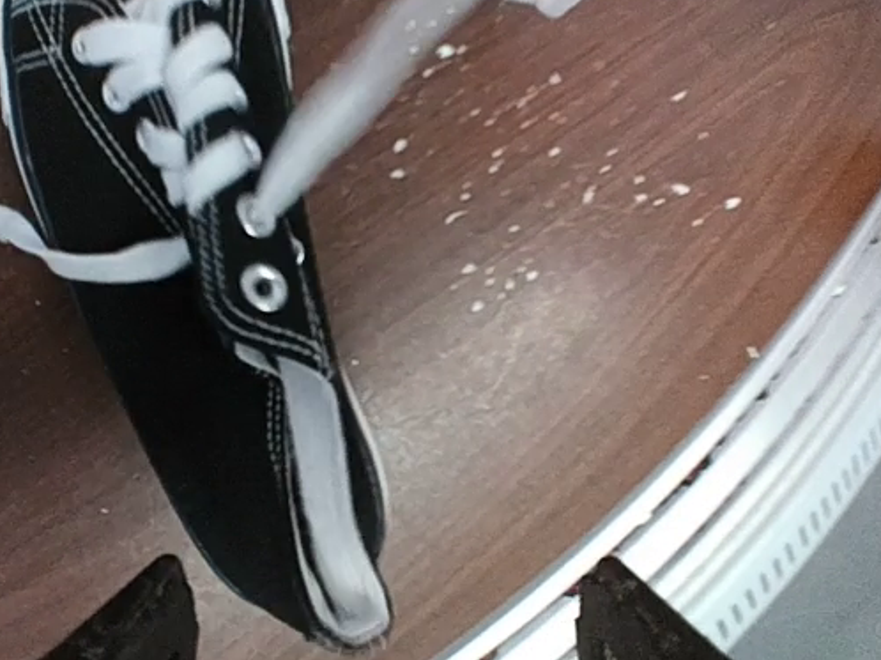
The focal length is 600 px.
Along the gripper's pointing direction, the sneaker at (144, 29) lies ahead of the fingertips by 8.8 centimetres.
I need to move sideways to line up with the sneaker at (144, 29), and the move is 6.3 centimetres left.
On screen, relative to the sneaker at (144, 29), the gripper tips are lower.
